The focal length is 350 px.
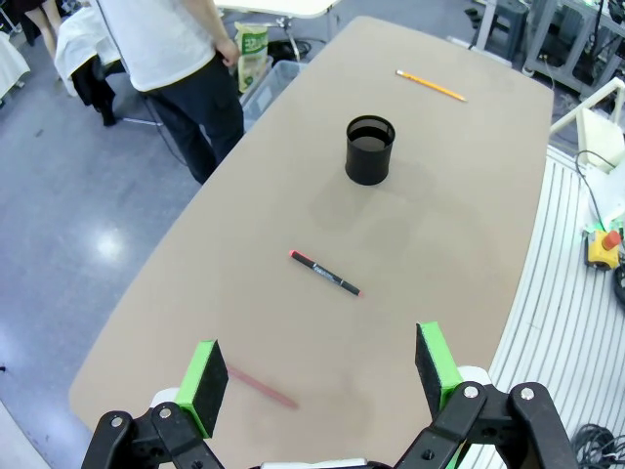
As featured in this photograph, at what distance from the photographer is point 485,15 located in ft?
6.25

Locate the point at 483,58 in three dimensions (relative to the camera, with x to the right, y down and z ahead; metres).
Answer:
(0.459, -0.500, 0.800)

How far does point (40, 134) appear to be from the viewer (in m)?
2.16

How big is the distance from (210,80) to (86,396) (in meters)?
0.98

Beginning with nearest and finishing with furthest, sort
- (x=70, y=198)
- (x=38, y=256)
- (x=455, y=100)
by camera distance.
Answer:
(x=455, y=100) → (x=38, y=256) → (x=70, y=198)

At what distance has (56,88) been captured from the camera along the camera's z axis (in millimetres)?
2421

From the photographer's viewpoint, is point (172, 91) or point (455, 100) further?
point (172, 91)

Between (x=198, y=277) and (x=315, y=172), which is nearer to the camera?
(x=198, y=277)

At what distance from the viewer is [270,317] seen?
0.55 metres

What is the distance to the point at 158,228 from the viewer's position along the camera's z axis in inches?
67.85

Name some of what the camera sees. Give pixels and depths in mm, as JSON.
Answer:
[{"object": "grey floor", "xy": [79, 225], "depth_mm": 1761}]

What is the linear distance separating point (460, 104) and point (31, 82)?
3.99 m

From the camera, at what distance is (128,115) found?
6.880 feet

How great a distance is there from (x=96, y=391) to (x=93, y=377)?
0.03m

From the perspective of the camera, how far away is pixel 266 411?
0.49 meters

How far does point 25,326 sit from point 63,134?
1.45m

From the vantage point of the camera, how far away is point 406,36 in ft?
2.77

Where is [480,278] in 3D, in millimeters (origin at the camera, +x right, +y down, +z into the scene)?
(283, 64, 559)
